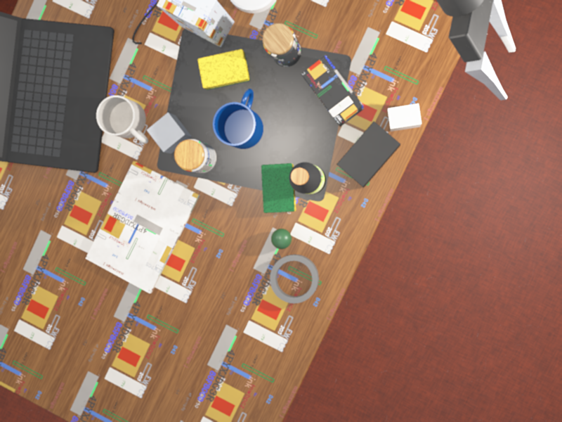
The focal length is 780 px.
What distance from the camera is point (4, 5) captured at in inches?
102.32

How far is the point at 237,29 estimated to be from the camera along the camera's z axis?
1.634 m

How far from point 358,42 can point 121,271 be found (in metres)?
0.692

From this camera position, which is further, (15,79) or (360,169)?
(15,79)

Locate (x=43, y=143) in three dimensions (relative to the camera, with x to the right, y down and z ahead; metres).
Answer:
(-0.510, -0.146, 1.679)

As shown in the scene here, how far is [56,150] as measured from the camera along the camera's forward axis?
1676mm

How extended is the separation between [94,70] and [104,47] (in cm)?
5.3

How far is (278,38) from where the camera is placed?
4.860ft

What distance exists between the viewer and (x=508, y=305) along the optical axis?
2.394m

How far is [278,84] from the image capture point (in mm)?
1623

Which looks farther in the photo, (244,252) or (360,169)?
(244,252)

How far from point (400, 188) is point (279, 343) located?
3.126ft

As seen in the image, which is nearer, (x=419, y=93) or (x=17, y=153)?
(x=419, y=93)

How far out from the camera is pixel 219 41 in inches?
63.31

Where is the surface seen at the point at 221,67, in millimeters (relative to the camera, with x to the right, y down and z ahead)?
(-122, -296, 1607)

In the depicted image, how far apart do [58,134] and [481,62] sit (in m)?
0.954

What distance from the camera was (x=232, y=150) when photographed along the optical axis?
5.372ft

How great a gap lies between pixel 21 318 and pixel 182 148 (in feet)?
1.786

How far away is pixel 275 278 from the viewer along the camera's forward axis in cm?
160.8

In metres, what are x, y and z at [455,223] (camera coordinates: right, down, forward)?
(0.540, 0.038, 2.412)

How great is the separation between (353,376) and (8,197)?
4.089 feet
